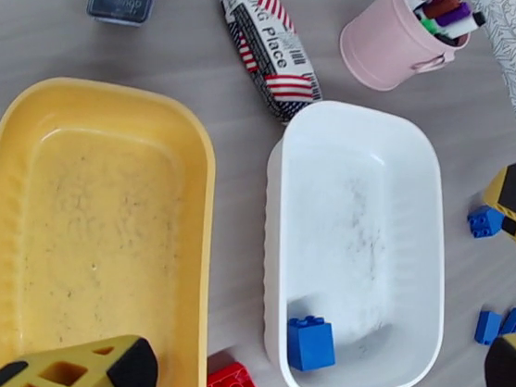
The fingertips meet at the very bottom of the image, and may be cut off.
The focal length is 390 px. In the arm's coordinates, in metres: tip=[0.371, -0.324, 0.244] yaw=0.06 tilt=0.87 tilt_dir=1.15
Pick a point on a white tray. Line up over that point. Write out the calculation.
White tray: pixel (360, 139)
Spot straight below the gripper: (172, 309)
Offset right in the image ≈ 0.163 m
Offset up in the image ≈ 0.159 m
Image right, in the arm's axes = (cos(yaw), sin(yaw)) = (cos(0.06), sin(0.06)) = (0.998, 0.060)
Image up, in the arm's axes = (-sin(yaw), cos(yaw)) = (-0.060, 0.998)
Move = offset right * image right + offset up * image up = 0.163 * (0.998, 0.060) + 0.159 * (-0.060, 0.998) = (0.153, 0.168) m
Target = tip + move = (0.371, -0.324) + (0.153, 0.168) = (0.524, -0.156) m
Length of the move = sqrt(0.153^2 + 0.168^2) = 0.227 m
Lined up to begin with (within 0.02 m)? 0.227 >= 0.02, so no
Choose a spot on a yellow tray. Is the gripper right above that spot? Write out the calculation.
Yellow tray: pixel (8, 186)
Spot straight below the gripper: (172, 309)
Offset right in the image ≈ -0.141 m
Offset up in the image ≈ 0.078 m
Image right, in the arm's axes = (cos(yaw), sin(yaw)) = (cos(0.06), sin(0.06)) = (0.998, 0.060)
Image up, in the arm's axes = (-sin(yaw), cos(yaw)) = (-0.060, 0.998)
Move = offset right * image right + offset up * image up = -0.141 * (0.998, 0.060) + 0.078 * (-0.060, 0.998) = (-0.145, 0.069) m
Target = tip + move = (0.371, -0.324) + (-0.145, 0.069) = (0.226, -0.255) m
Length of the move = sqrt((-0.145)^2 + 0.069^2) = 0.161 m
Lined up (within 0.02 m)? 0.161 >= 0.02, so no
